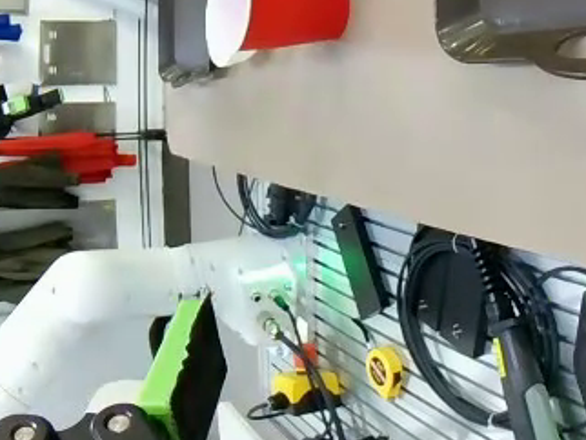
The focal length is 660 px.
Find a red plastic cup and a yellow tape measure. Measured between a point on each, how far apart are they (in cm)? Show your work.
Red plastic cup: pixel (268, 2), depth ≈ 54.4 cm
Yellow tape measure: pixel (383, 364), depth ≈ 81.3 cm
Difference across the image ≈ 42.3 cm
Depth difference = 81.3 − 54.4 = 26.9 cm
Total distance = √(difference across the image² + depth difference²) = √(42.3² + 26.9²) = 50.1 cm
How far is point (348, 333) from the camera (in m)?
0.916
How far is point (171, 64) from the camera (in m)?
1.094
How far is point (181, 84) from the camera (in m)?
1.061
